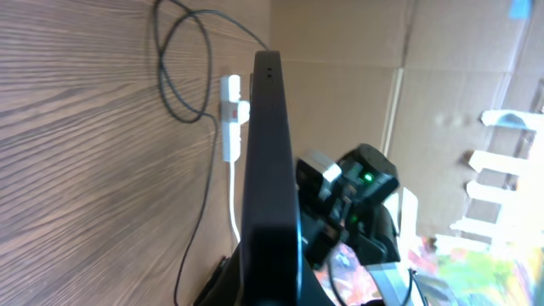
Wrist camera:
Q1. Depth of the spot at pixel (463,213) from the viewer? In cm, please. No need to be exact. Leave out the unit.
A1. 97

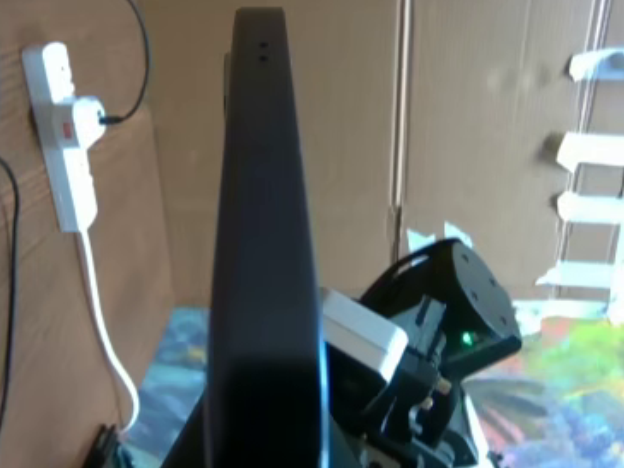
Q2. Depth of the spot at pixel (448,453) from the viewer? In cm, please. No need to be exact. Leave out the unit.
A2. 37

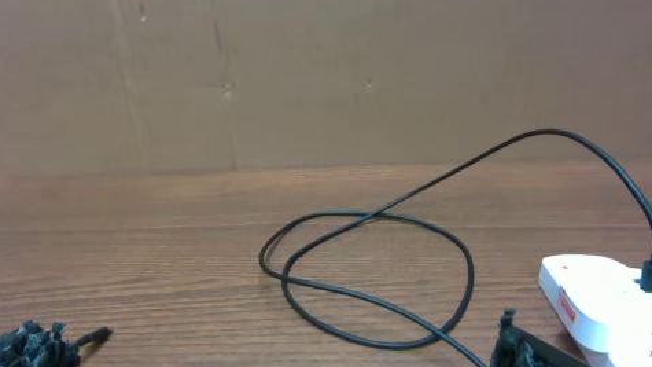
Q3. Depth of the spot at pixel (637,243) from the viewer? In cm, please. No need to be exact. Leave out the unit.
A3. 44

